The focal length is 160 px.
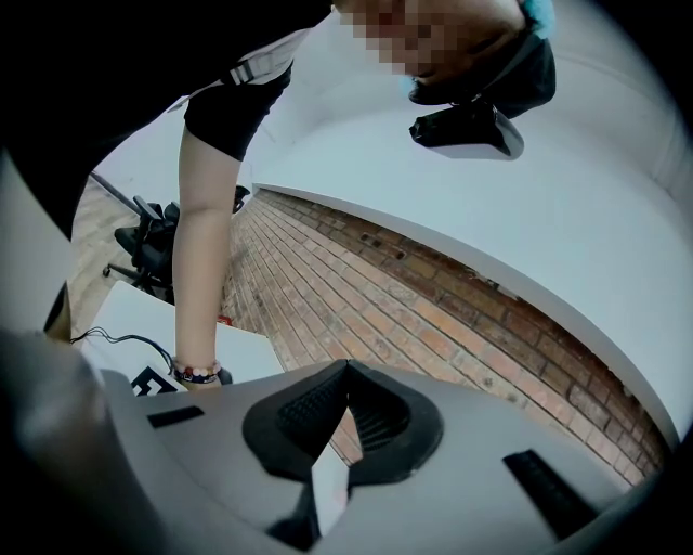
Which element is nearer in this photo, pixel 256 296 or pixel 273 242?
pixel 256 296

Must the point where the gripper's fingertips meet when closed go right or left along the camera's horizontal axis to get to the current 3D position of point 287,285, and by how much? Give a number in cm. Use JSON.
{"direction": "left", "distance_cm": 29.1}

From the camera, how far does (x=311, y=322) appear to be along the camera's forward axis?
61.0cm

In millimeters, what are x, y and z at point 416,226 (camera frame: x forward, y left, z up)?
(458, -202, 153)

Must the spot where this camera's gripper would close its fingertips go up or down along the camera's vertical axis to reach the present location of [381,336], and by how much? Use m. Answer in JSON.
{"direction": "down", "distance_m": 0.129}

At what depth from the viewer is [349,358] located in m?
0.488

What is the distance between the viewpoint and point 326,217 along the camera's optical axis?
89.9 centimetres

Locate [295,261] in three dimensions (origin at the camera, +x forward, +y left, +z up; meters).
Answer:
(0.828, 0.280, 0.080)

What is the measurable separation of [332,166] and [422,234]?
2.533 ft

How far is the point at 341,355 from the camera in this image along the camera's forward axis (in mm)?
503

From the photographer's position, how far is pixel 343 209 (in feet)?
2.452

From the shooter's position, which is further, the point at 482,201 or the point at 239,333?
the point at 239,333

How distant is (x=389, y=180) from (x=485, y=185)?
35.2cm

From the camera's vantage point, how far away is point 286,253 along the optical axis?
0.905m

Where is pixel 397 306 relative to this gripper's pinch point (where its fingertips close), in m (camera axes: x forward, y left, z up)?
(0.397, -0.163, -0.039)

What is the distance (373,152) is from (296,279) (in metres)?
0.799

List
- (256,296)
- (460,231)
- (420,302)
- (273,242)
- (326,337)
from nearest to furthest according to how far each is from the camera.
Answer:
(460,231) < (420,302) < (326,337) < (256,296) < (273,242)

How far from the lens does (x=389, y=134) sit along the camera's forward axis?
815 mm

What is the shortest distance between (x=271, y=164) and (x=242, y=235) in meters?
1.368

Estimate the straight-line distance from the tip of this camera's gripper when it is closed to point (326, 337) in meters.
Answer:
0.482

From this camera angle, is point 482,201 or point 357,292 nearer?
point 482,201

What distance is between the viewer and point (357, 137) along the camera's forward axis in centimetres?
100.4

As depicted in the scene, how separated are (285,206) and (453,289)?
1320 mm

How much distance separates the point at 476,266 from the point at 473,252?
0.057 meters

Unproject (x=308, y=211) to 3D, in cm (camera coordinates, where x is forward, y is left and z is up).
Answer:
(102.4, 26.9, 43.2)

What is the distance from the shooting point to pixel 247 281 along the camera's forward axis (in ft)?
3.161

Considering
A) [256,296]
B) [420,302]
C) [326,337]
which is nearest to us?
[420,302]
